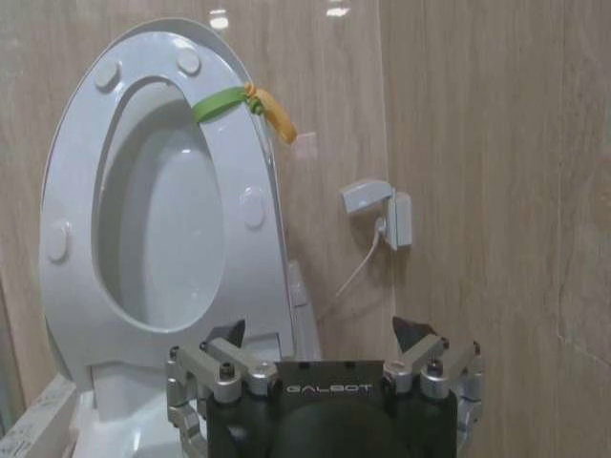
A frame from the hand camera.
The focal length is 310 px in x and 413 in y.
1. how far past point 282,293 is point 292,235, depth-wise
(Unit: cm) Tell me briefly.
by 36.6 centimeters
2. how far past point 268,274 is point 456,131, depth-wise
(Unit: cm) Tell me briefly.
by 10.7 centimeters
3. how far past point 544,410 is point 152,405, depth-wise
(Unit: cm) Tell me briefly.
by 9.2 centimeters
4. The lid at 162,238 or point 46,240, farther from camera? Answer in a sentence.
That would be the lid at 162,238.
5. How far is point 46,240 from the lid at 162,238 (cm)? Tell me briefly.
15.9 centimeters
